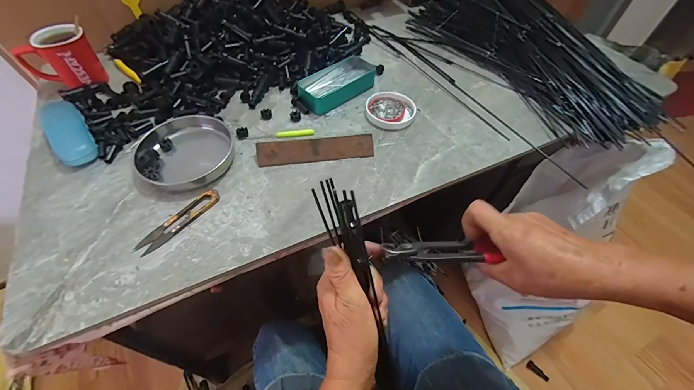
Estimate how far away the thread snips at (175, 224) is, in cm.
40.6
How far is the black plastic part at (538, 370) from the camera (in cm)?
100.0
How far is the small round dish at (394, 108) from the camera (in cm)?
55.5
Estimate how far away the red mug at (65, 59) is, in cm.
54.2
